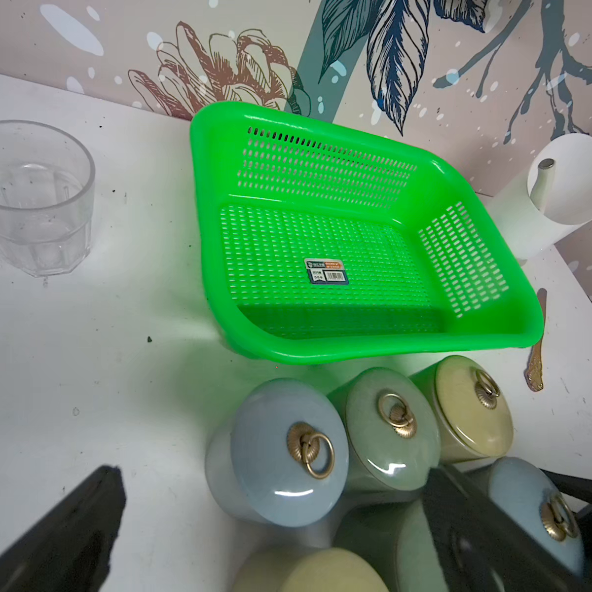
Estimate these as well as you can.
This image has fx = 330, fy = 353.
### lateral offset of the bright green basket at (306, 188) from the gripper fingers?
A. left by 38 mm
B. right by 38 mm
B. right by 38 mm

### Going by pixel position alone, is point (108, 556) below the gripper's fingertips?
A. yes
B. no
A. yes

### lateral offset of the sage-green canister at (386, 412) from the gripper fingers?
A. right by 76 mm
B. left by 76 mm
A. right by 76 mm

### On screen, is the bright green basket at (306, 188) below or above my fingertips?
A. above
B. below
A. above

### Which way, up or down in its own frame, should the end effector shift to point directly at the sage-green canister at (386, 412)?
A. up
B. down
B. down

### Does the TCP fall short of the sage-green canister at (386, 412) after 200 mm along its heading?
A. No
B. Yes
A. No

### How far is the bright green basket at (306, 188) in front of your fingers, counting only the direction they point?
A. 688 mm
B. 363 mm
B. 363 mm

